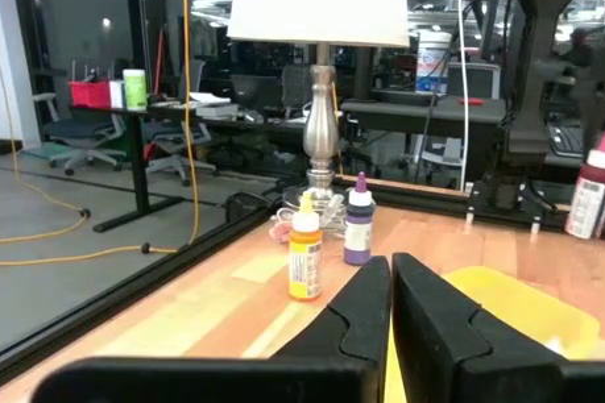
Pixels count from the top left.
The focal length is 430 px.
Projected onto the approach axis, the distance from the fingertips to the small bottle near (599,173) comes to 331 millimeters.
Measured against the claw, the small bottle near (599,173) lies right.
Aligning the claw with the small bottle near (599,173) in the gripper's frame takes 247 millimeters to the right and 67 millimeters down.
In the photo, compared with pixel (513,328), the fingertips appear higher.
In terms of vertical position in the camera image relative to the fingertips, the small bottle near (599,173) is further up.
